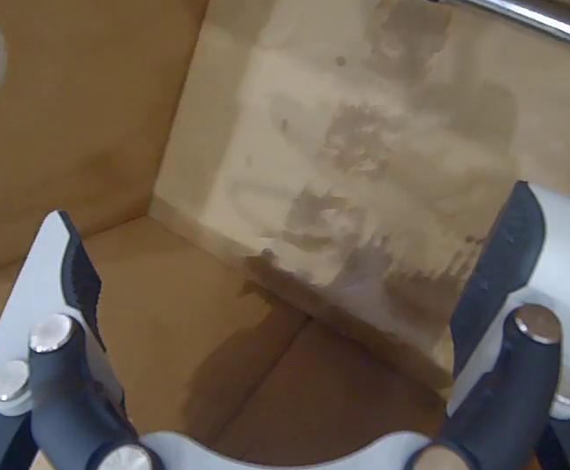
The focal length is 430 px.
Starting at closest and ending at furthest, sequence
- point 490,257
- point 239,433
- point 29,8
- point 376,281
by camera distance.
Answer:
1. point 490,257
2. point 29,8
3. point 239,433
4. point 376,281

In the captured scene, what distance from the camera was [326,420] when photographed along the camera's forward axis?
234 millimetres

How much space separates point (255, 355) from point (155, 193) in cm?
14.1

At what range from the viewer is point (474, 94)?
21.1cm

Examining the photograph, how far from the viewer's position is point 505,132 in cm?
21.1

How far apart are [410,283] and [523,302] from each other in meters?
0.179

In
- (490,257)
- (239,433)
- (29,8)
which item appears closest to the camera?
(490,257)

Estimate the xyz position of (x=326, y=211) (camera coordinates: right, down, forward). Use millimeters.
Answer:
(24, -10, 266)

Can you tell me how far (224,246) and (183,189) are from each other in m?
0.051

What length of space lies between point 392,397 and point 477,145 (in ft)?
0.498

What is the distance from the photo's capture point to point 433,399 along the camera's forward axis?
27.0 centimetres

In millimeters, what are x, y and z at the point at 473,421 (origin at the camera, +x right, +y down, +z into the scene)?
(29, 29, 69)

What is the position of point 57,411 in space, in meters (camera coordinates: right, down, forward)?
(-0.036, 0.028, 0.073)

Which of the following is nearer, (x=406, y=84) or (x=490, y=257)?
(x=490, y=257)

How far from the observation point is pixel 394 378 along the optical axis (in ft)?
0.898

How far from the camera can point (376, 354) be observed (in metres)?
0.281

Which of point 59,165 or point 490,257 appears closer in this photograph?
point 490,257

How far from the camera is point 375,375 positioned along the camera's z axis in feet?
0.889

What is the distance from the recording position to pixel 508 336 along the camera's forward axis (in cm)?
7.6

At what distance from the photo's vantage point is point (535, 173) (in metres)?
0.212

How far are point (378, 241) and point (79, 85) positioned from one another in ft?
0.608

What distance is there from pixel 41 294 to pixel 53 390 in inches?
1.07
